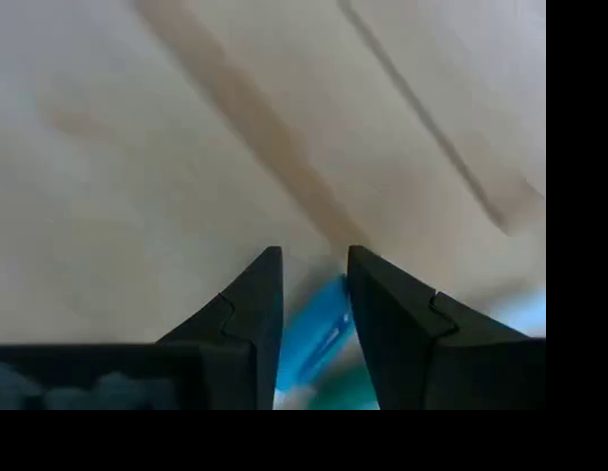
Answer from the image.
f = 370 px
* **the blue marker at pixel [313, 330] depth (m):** 0.11
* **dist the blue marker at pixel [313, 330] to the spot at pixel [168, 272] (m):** 0.05
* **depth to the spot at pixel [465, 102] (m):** 0.11
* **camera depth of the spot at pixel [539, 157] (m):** 0.11
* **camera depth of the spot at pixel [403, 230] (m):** 0.11
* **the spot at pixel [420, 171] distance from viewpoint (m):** 0.11
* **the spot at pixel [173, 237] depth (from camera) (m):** 0.11
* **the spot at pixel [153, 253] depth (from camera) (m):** 0.11
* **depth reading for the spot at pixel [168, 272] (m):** 0.11
